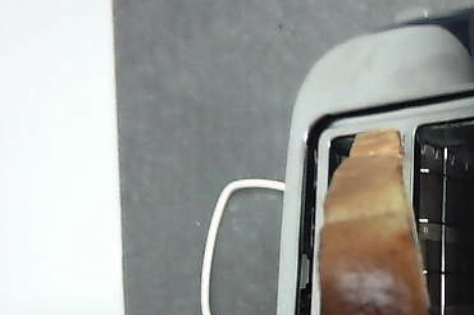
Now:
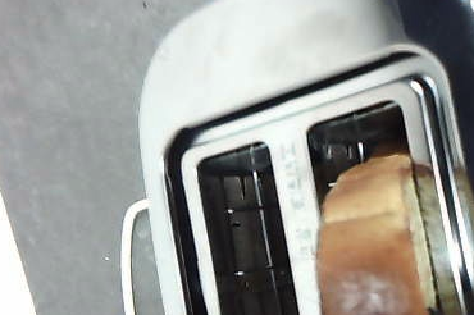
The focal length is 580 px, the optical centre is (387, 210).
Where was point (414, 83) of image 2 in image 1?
out of view
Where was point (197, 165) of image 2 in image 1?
[331, 141]
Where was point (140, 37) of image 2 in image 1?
[270, 51]
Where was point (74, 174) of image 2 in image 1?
[188, 150]
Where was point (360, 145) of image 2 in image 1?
[445, 150]
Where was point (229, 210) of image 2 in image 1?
hidden
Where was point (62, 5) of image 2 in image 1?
[211, 14]
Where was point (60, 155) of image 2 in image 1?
[179, 132]
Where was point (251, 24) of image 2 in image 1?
[393, 53]
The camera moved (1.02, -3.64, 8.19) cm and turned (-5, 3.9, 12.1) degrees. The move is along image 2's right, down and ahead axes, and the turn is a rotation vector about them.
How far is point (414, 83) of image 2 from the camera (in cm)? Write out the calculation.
Same point in image 1: out of view, so can't triangulate
Estimated depth ≈ 16.7 cm
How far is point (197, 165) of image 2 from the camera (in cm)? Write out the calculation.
Same point in image 1: (331, 141)
Lens distortion: small
Corrected for the turn = (331, 141) rotated by (5, -3.9, -12.1) degrees = (271, 106)
Parallax in x = 271 − 197 = 74 px
Pixels from centre = 271 − 387 = -116 px
Depth = (focal length × move right − pixels from centre × move ahead) ÷ parallax = (580 × 1.02 − (-116) × 8.19) ÷ 74 = (591.6 − (-950.04)) ÷ 74 = 1541.64 ÷ 74 = 20.8 cm
